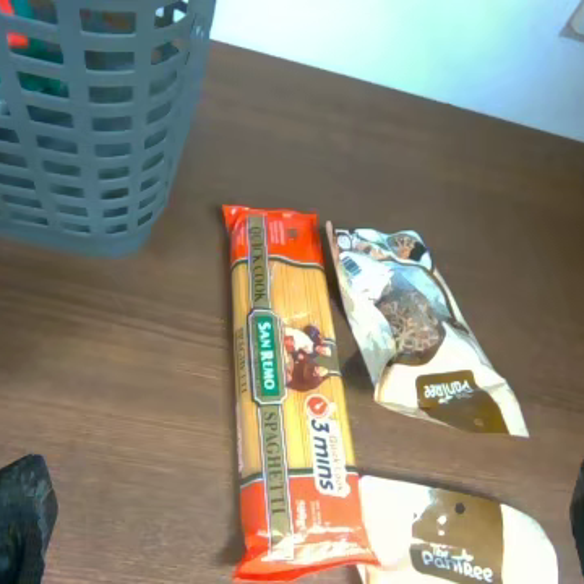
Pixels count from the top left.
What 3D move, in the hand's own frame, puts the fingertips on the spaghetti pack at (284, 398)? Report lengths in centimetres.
You'd move 2.4 centimetres to the left, 16.2 centimetres down and 25.0 centimetres forward.
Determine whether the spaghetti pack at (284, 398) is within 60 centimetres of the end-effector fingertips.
yes
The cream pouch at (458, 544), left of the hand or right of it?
Should be right.
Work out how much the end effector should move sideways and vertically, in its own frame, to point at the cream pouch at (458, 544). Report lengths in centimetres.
The sideways and vertical offset from the gripper's axis to the cream pouch at (458, 544) is 10.3 centimetres to the right and 25.5 centimetres down.
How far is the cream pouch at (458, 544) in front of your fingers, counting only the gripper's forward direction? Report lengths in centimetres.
I'd say 20.0 centimetres.
